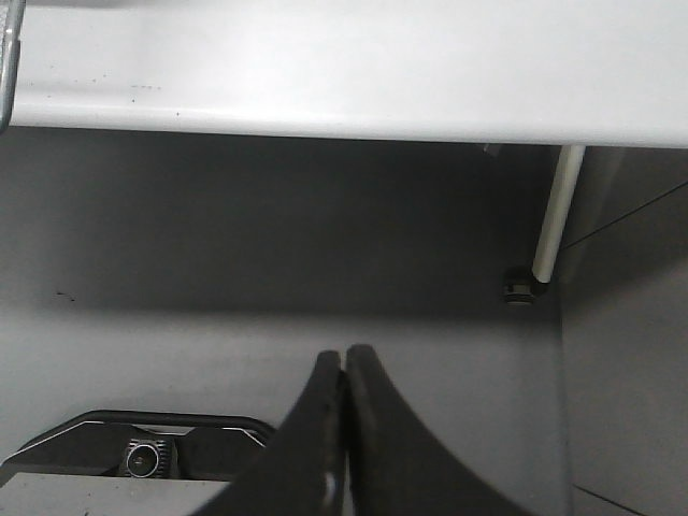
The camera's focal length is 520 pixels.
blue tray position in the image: No blue tray visible
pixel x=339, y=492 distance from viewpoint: 0.067 m
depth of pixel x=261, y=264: 1.079 m
